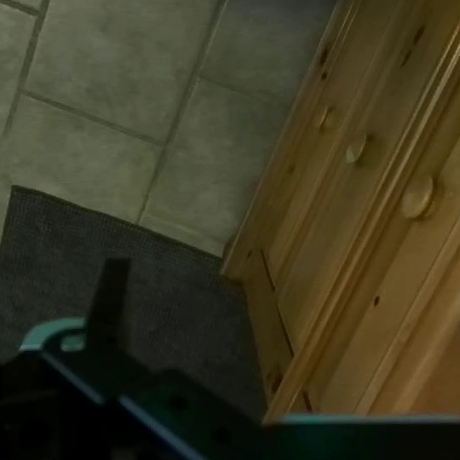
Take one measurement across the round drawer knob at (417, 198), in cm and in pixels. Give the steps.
Real size ≈ 4.1 cm
Opposite edges: (411, 219), (425, 176)
Size in the image = √((425 − 411)² + (219 − 176)²) = 45 px
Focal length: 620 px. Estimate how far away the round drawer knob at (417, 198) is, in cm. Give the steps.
Depth = focal length × real size ÷ size in the image = 620 × 4.1 ÷ 45 = 56.5 cm
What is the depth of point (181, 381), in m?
0.098
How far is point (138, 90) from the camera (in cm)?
120.0
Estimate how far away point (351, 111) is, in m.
0.895
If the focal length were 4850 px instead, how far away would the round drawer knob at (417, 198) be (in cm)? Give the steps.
Depth = focal length × real size ÷ size in the image = 4850 × 4.1 ÷ 45 = 441.9 cm
